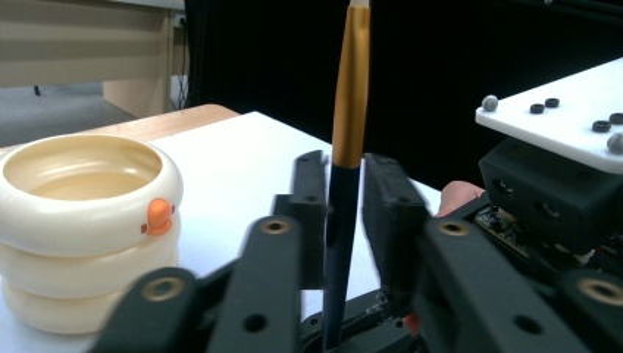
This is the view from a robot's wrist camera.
Prompt: How much is the distance from the surface at [460, 234] to the cup @ [81, 221], in cm? If it isn't there, say 'none'.
Response: Estimated: 17.4 cm.

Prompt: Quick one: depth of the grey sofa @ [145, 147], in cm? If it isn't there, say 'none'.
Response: none

Prompt: Estimate depth: the surface at [124, 175]. Measure in cm.
Response: 23.2 cm.

Prompt: Judging from the image, how far is the surface at [576, 144] from the surface at [538, 339], in cm?
Response: Around 7.6 cm.

